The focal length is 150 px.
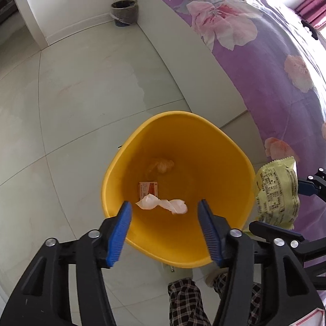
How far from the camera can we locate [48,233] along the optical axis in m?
0.48

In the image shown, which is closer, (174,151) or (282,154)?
(282,154)

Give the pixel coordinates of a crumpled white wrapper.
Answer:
[163, 204]

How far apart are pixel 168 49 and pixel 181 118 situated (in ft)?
1.79

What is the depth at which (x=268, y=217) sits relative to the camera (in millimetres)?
111

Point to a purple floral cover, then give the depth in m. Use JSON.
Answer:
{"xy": [278, 75], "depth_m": 0.183}

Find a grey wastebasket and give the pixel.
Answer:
(124, 12)

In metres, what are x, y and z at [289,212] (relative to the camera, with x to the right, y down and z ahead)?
(0.120, 0.047, 0.104)

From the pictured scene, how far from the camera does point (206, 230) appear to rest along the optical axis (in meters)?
0.09

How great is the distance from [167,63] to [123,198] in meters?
0.64

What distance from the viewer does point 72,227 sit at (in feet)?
1.66

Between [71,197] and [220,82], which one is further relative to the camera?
[71,197]

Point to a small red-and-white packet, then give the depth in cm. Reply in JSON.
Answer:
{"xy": [148, 189], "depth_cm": 40.9}

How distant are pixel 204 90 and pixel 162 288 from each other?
83.0 cm

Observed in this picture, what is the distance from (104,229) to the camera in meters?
0.08

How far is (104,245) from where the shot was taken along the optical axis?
2.82 inches

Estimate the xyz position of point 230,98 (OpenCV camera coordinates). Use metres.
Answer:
(0.192, -0.186, 0.383)

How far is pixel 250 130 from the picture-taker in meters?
0.36

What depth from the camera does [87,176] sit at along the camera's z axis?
54.5cm

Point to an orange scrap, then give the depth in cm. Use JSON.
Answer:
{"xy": [162, 165], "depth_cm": 40.5}

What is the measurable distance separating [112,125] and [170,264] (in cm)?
53.9

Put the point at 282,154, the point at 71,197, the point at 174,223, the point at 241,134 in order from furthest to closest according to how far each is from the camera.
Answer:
1. the point at 71,197
2. the point at 241,134
3. the point at 174,223
4. the point at 282,154

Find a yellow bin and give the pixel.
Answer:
(140, 140)
